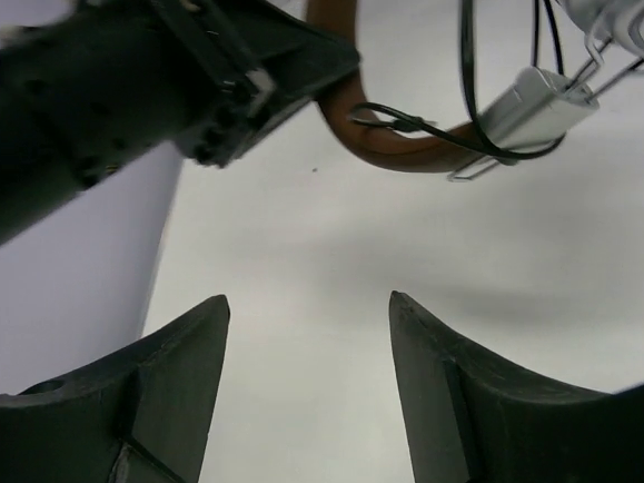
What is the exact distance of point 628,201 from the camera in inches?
10.64

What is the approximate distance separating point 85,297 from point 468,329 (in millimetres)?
539

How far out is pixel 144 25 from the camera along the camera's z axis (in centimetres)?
16.3

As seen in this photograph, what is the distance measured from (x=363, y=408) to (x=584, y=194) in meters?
0.225

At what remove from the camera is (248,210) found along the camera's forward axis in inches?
20.84

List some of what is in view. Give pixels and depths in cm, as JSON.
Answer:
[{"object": "silver earcup", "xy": [622, 6], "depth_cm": 12.6}]

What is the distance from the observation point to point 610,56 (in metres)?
0.304

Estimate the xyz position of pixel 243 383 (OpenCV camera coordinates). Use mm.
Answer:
(-81, 145, 448)

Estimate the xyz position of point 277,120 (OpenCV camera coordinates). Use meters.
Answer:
(-0.021, -0.057, 0.207)

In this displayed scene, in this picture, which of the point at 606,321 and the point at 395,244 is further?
the point at 395,244

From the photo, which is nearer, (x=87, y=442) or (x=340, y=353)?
(x=87, y=442)

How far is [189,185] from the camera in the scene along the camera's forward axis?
644 millimetres

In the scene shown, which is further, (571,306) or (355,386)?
(355,386)

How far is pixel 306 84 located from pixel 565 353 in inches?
8.72

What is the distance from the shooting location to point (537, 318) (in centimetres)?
28.4

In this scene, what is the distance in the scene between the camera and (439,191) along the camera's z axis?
36.3cm

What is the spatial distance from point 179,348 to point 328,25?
0.633ft

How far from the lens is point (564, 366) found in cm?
26.6
